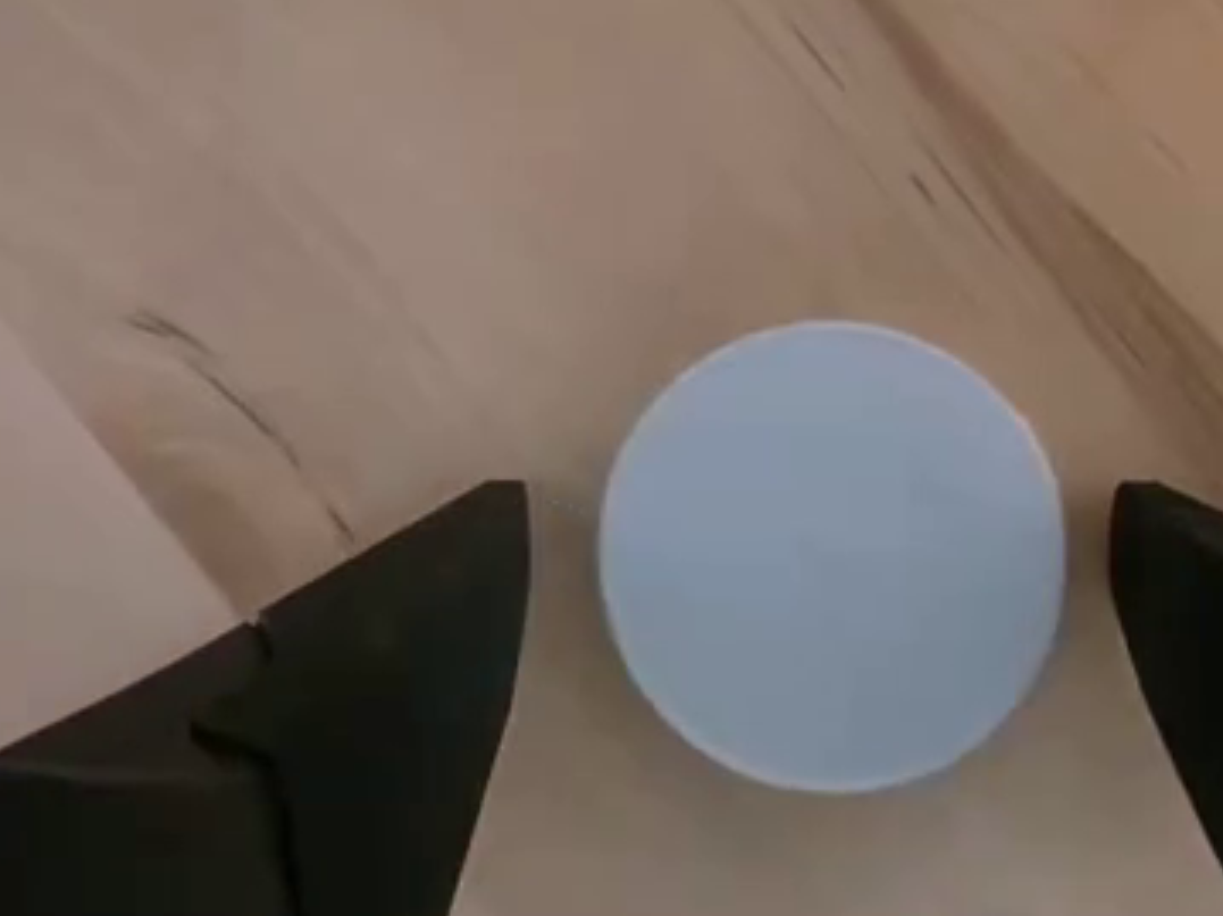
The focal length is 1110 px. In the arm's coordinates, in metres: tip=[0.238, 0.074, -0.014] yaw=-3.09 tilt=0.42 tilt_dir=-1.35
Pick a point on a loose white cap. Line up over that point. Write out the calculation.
Loose white cap: pixel (829, 553)
Where the gripper would land: (836, 522)
Offset right in the picture ≈ 0.000 m
Offset up in the picture ≈ -0.002 m
Picture right, in the arm's axes = (cos(yaw), sin(yaw)) = (cos(-3.09), sin(-3.09)) = (-0.999, -0.052)
Picture up, in the arm's axes = (-sin(yaw), cos(yaw)) = (0.052, -0.999)
Move = offset right × picture right + offset up × picture up = 0.000 × (-0.999, -0.052) + (-0.002) × (0.052, -0.999) = (0.000, 0.002) m
Target = tip + move = (0.238, 0.074) + (0.000, 0.002) = (0.238, 0.076) m
Distance to move = √(0.000² + 0.002²) = 0.002 m
Lined up already (within 0.02 m)? 0.002 < 0.02, so yes
